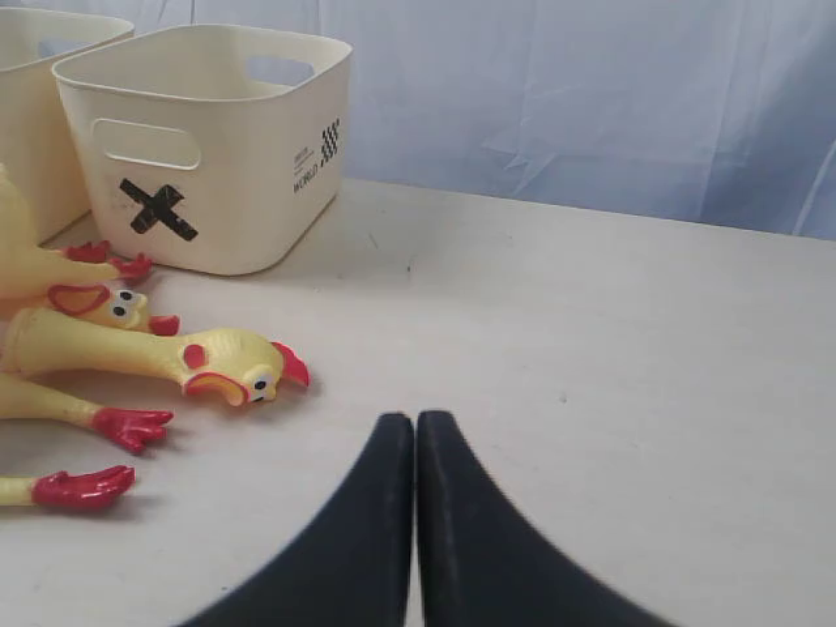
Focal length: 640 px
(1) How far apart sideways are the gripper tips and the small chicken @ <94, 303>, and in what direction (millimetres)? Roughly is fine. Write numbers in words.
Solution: one hundred ninety millimetres left
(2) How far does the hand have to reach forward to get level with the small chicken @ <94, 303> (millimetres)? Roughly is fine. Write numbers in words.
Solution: two hundred sixty-two millimetres
